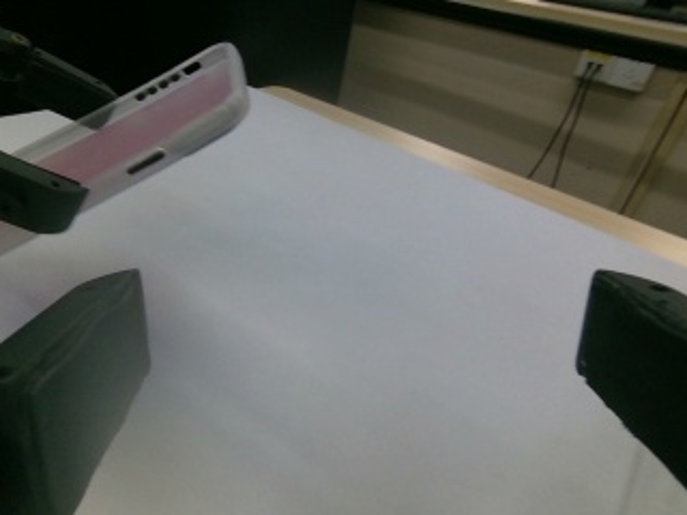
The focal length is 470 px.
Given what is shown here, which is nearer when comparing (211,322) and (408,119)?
(211,322)

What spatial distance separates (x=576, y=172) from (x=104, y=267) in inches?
57.11

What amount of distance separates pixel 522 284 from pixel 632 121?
1240mm

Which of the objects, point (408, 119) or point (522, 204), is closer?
point (522, 204)

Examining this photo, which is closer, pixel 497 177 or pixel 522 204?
pixel 522 204

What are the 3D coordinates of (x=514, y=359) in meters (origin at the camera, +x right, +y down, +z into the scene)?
(0.093, 0.056, 0.260)

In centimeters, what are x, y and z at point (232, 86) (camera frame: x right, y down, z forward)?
(-4.3, -6.6, 17.8)

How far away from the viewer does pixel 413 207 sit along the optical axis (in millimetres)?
390

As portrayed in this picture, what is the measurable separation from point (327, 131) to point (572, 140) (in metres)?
1.15

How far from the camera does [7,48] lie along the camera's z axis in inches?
7.69

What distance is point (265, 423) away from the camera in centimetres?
20.5

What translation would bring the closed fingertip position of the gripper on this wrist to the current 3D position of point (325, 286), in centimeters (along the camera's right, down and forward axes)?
(-1.5, 1.2, 17.7)

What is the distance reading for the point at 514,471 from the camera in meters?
0.20

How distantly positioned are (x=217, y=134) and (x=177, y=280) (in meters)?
0.13

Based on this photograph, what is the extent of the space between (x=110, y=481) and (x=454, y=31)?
1559 mm

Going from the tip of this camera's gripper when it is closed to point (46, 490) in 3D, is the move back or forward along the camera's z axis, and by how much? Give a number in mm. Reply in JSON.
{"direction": "back", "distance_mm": 54}

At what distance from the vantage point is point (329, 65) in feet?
4.35

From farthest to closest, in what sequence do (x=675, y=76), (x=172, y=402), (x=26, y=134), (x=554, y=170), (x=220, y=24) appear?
(x=554, y=170) → (x=675, y=76) → (x=220, y=24) → (x=26, y=134) → (x=172, y=402)

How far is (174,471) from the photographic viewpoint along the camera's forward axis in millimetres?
182

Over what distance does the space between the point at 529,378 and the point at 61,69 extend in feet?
0.91

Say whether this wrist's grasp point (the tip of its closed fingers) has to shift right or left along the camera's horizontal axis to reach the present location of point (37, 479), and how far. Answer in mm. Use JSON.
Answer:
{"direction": "left", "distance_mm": 42}

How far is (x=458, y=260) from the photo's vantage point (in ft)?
1.09

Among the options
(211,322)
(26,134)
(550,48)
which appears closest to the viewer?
(211,322)

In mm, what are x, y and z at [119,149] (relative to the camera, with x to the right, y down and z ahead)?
(-91, -44, 184)

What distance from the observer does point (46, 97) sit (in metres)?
0.21

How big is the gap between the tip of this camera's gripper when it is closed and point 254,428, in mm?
121

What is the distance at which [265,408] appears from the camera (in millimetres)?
212
